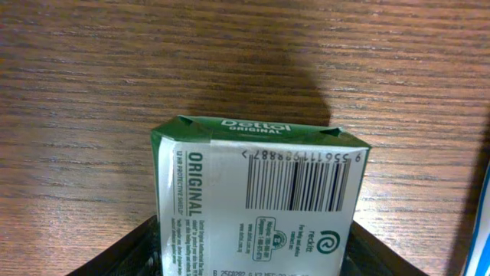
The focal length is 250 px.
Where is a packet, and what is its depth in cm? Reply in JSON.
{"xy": [256, 184], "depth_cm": 6.2}
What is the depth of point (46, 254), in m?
0.103
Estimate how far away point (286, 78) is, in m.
0.084
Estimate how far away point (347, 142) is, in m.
0.065
